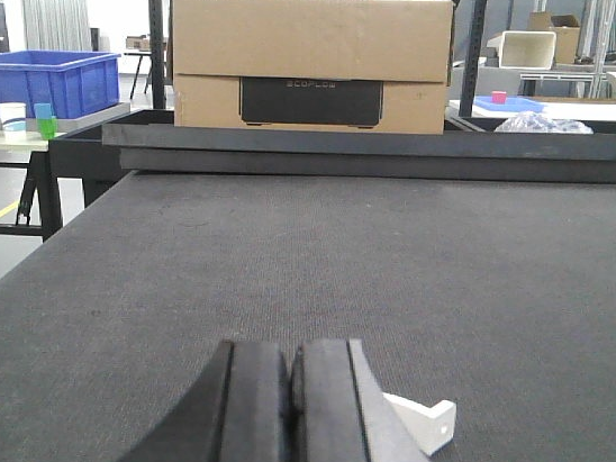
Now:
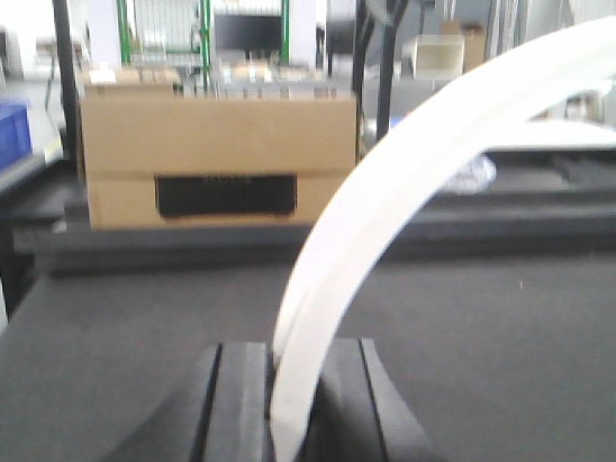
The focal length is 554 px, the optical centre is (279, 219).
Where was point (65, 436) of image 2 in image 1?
[146, 266]
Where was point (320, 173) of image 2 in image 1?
[410, 82]
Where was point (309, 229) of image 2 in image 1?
[395, 138]
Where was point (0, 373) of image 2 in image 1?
[85, 226]
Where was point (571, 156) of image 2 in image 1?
out of view
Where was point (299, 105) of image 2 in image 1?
[390, 5]
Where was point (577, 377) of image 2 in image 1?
out of view
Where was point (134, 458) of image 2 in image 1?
on the gripper
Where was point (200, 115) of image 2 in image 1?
[288, 14]
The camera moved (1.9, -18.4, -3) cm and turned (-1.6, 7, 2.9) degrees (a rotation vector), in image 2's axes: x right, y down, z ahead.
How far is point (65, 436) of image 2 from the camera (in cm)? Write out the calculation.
Match in image 1: (146, 266)
Lens distortion: small
Without the rotation = (146, 266) rotated by (1.6, -7, -2.9) degrees = (75, 261)
Shift in y = 261 - 436 = -175 px
Pixels from centre = 261 - 219 = 42 px
Depth = (focal length * move down - pixels from centre * move ahead) / shift = (554 * (-18.4) - 42 * (-3)) / (-175) = (-10193.6 - (-126)) / (-175) = -10067.6 / (-175) = 57.5 cm
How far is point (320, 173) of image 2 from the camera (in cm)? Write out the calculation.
Match in image 1: (410, 82)
Lens distortion: small
Without the rotation = (410, 82) rotated by (1.6, -7, -2.9) degrees = (334, 64)
Shift in y = 64 - 173 = -109 px
Pixels from centre = 64 - 219 = -155 px
Depth = (focal length * move down - pixels from centre * move ahead) / shift = (554 * (-18.4) - (-155) * (-3)) / (-109) = (-10193.6 - 465) / (-109) = -10658.6 / (-109) = 97.8 cm
